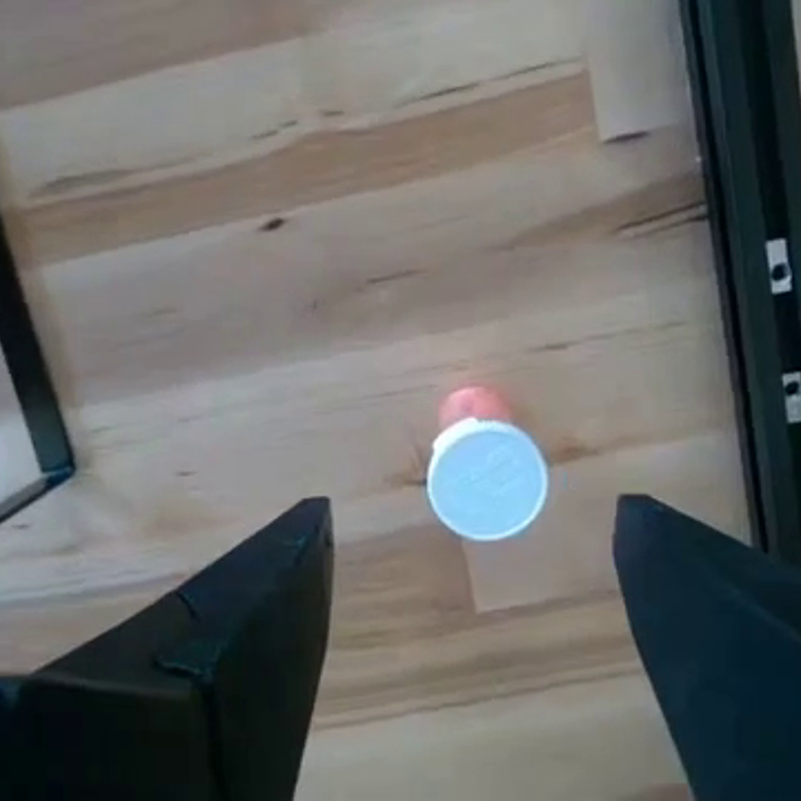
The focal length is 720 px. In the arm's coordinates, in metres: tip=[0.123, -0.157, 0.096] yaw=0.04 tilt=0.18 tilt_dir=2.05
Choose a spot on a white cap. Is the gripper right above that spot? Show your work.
White cap: at (488, 463)
Going straight down, the gripper lands at: (483, 443)
Error right in the image: about 0.002 m
Error up in the image: about -0.004 m
Image right, in the arm's axes = (cos(yaw), sin(yaw)) = (cos(0.04), sin(0.04)) = (0.999, 0.040)
Image up, in the arm's axes = (-sin(yaw), cos(yaw)) = (-0.040, 0.999)
Move = error right * image right + error up * image up = 0.002 * (0.999, 0.040) + (-0.004) * (-0.040, 0.999) = (0.002, -0.004) m
Target = tip + move = (0.123, -0.157) + (0.002, -0.004) = (0.125, -0.161) m
Distance to move = sqrt(0.002^2 + (-0.004)^2) = 0.004 m
Lined up (within 0.02 m)? 0.004 < 0.02, so yes
